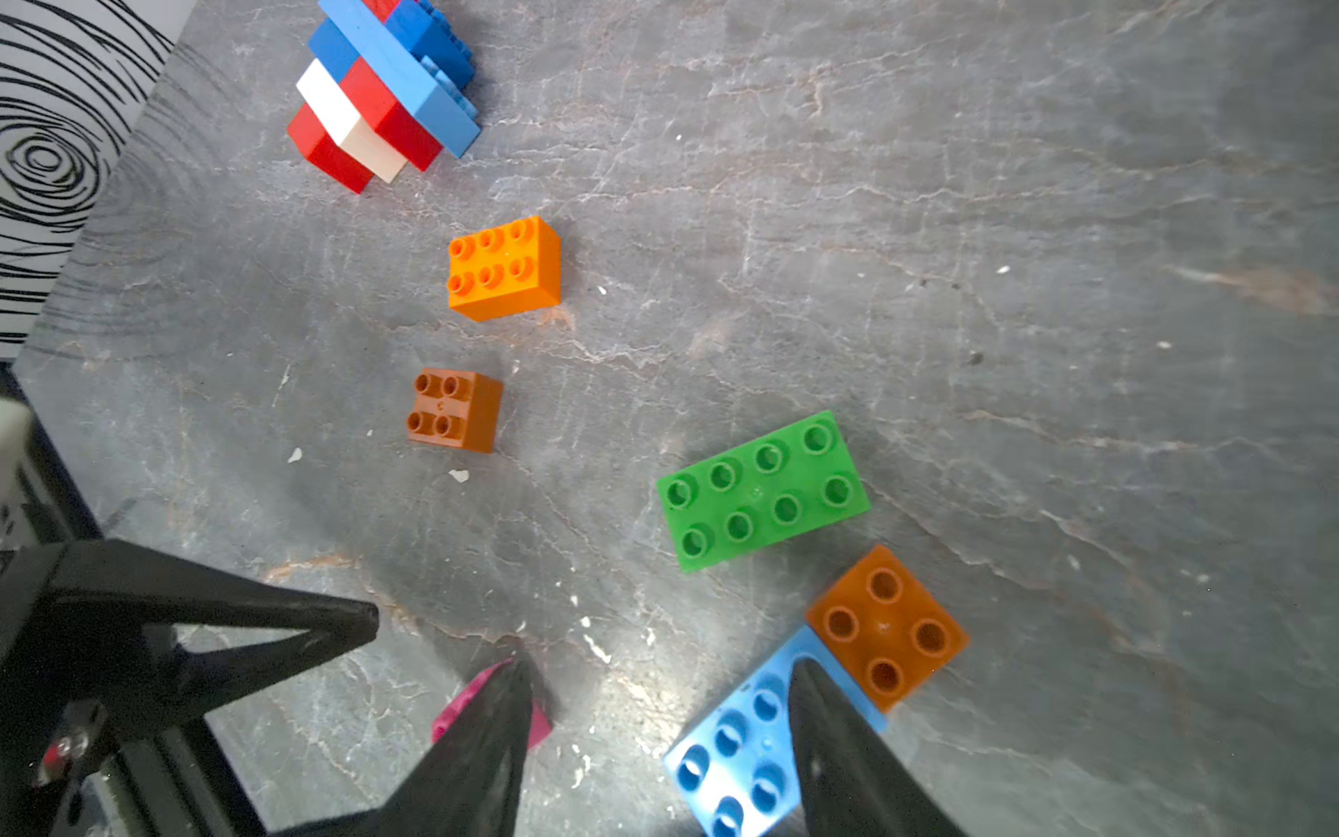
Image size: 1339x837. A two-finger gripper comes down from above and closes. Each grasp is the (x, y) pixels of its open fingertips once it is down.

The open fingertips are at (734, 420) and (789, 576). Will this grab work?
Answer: Yes

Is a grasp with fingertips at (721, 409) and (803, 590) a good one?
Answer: Yes

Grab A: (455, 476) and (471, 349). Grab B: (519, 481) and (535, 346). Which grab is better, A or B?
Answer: A

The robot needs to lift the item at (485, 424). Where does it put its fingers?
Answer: [[404, 399], [529, 434]]

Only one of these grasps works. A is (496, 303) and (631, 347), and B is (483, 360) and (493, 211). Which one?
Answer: B

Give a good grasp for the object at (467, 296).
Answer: [[473, 225], [550, 346]]

